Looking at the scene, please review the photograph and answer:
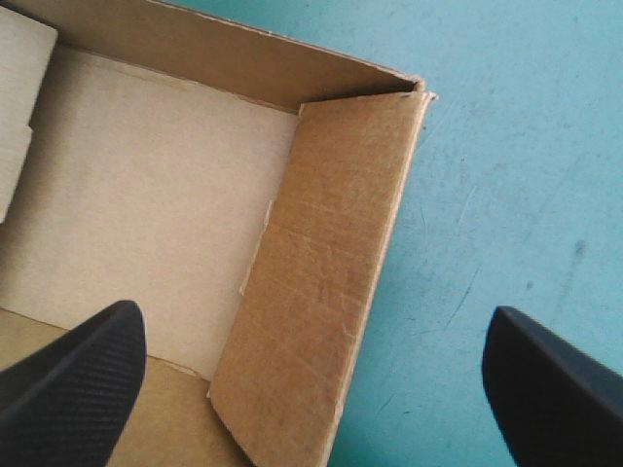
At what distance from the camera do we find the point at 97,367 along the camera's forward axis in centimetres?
9.8

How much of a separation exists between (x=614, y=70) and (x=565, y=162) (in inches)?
2.64

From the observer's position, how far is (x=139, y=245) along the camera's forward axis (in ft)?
0.960

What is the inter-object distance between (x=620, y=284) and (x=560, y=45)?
154mm

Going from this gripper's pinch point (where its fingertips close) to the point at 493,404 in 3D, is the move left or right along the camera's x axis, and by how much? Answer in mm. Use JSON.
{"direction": "right", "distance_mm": 43}

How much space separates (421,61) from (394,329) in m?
0.172

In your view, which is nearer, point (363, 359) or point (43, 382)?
point (43, 382)

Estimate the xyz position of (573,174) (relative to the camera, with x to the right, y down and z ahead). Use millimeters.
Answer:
(163, -23, 301)

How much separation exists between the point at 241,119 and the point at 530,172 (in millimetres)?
182

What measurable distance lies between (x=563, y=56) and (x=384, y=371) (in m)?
0.228

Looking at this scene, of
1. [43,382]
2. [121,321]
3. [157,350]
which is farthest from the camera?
[157,350]

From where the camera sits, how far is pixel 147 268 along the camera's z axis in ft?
0.957

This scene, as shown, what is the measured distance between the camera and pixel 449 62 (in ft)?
1.024

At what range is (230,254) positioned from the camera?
11.43 inches

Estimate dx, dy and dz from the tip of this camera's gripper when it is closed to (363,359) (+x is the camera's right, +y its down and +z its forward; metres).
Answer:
(0.032, 0.061, 0.179)

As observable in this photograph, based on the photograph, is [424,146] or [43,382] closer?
[43,382]

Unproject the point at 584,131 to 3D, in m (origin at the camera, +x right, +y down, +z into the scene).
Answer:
(0.171, -0.050, 0.303)

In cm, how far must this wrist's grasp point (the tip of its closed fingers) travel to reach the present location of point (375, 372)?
19.4

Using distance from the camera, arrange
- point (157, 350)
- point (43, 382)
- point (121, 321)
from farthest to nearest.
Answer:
point (157, 350), point (121, 321), point (43, 382)

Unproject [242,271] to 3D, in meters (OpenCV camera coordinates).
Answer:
(-0.040, 0.037, 0.289)

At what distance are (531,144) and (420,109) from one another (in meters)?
0.165

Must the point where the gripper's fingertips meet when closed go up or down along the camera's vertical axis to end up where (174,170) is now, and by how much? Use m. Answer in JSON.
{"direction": "up", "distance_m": 0.057}

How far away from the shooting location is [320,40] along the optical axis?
318 mm

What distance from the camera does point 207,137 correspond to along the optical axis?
0.968 ft

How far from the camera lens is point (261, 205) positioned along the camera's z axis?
0.291 metres

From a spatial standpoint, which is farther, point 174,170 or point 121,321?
point 174,170

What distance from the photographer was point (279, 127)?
29.3 centimetres
